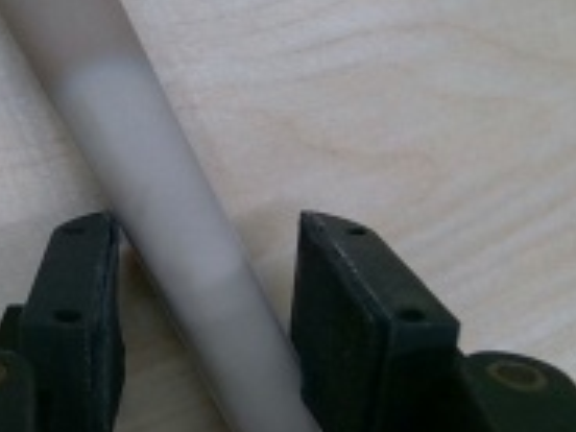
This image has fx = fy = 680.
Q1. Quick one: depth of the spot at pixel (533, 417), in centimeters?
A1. Approximately 6.9 centimeters.

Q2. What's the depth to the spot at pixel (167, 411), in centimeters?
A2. About 10.7 centimeters.

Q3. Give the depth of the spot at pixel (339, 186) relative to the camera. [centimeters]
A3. Roughly 12.1 centimeters.

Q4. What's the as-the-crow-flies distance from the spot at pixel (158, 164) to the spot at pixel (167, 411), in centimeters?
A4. It's about 4.2 centimeters.

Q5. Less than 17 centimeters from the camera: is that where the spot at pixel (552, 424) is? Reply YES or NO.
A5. YES

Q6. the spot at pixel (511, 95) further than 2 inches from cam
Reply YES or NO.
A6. YES

